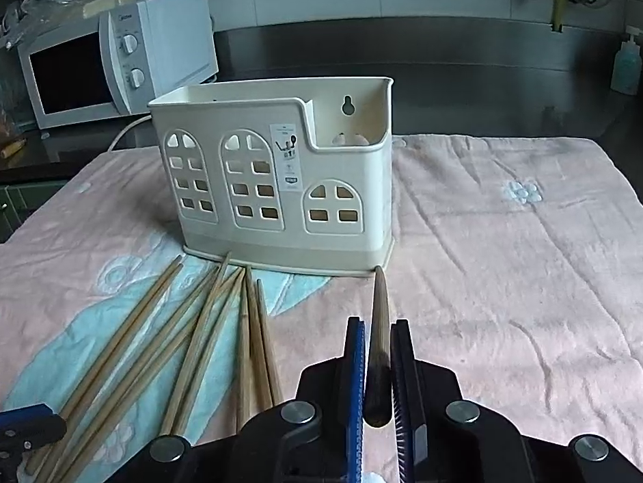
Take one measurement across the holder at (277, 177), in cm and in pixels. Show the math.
Physical size: about 15.6 cm
Opposite edges: (270, 80), (273, 269)
Size in pixels = sqrt((273 - 270)^2 + (269 - 80)^2) = 189 px
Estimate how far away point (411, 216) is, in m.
0.40
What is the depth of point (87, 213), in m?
0.44
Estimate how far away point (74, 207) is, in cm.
45.9
